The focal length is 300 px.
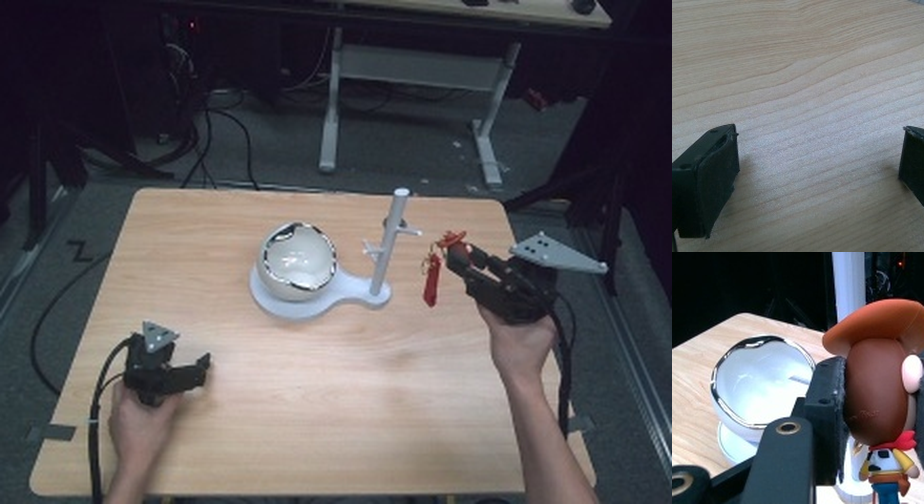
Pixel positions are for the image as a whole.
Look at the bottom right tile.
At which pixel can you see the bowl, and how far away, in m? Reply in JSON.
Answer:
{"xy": [759, 380], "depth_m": 0.423}

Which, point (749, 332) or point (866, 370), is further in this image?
point (749, 332)

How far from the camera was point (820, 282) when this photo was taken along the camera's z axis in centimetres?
161.4

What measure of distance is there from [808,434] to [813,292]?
5.456ft

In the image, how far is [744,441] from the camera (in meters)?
0.402

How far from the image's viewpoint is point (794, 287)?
1603 mm

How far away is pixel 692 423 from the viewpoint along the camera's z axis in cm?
47.1

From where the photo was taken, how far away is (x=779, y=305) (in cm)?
159.5

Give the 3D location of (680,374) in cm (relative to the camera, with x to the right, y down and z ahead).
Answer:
(-20.8, -0.7, 58.2)

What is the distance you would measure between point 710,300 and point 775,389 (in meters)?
1.091

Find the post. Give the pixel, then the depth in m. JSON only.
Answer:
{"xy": [849, 271], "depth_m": 0.178}

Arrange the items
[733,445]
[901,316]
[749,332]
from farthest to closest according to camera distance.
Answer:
[749,332]
[733,445]
[901,316]

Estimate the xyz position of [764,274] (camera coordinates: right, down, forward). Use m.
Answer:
(-0.163, -0.534, 1.560)

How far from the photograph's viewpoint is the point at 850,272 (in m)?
0.179

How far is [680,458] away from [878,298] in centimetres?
162.1

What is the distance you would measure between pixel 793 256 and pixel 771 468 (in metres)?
1.584

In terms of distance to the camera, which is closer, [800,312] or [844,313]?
[844,313]

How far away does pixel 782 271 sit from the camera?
1.507 m

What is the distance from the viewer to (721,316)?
1472 mm
